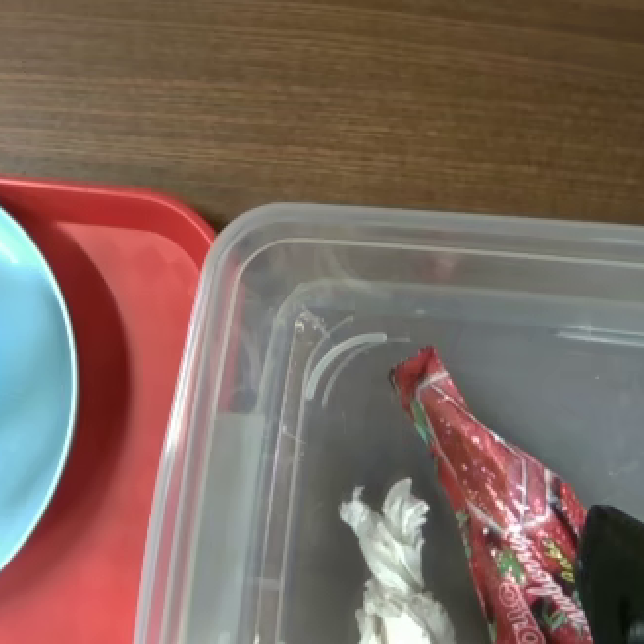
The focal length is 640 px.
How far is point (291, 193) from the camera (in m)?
0.26
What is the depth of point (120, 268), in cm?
26.5
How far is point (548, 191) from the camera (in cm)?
25.0
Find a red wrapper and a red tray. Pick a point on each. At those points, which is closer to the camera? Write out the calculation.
Red wrapper: at (515, 501), depth ≈ 21.4 cm
Red tray: at (122, 236), depth ≈ 26.6 cm
Depths: 21.4 < 26.6
Answer: red wrapper
